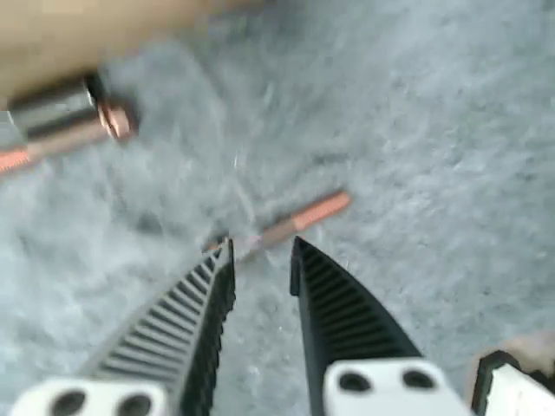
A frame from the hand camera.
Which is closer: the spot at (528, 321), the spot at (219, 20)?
the spot at (219, 20)
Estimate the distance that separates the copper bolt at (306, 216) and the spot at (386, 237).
4.0cm
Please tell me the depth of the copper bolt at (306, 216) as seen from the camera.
18.0cm
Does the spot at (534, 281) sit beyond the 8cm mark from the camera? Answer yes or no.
yes
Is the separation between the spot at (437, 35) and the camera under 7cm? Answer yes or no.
no
